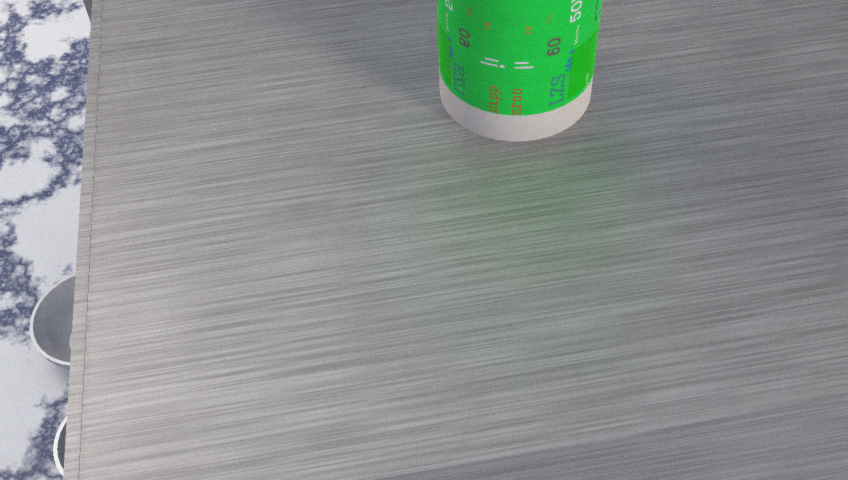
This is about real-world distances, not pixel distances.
Straight-line distance, pixel column 77, row 72 to pixel column 32, row 335: 420mm.
The nearer to the camera, of pixel column 102, row 181 and pixel column 32, row 335, is pixel column 102, row 181.
Of the two, pixel column 77, row 72 and pixel column 326, row 374, the farther is pixel column 77, row 72.
